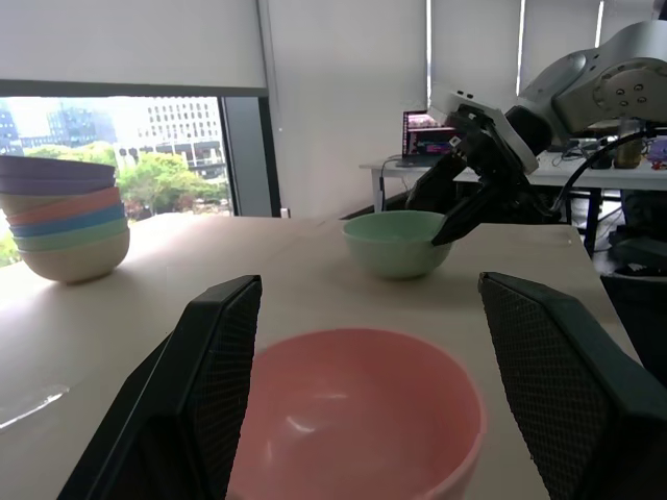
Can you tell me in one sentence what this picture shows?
A gripper's dark fingers are positioned around a pink bowl on a pale table, while another robot arm reaches a green bowl and a stack of colourful bowls sits near a window.
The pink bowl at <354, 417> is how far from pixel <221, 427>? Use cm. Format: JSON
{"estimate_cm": 19.7}
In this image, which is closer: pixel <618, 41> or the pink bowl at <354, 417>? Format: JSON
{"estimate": "pink bowl at <354, 417>"}
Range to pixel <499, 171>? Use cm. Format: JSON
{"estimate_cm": 34.8}
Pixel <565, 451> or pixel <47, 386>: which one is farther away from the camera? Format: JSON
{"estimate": "pixel <47, 386>"}
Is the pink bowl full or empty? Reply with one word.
Empty
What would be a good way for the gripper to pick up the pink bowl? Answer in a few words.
Grip it gently by the rim.
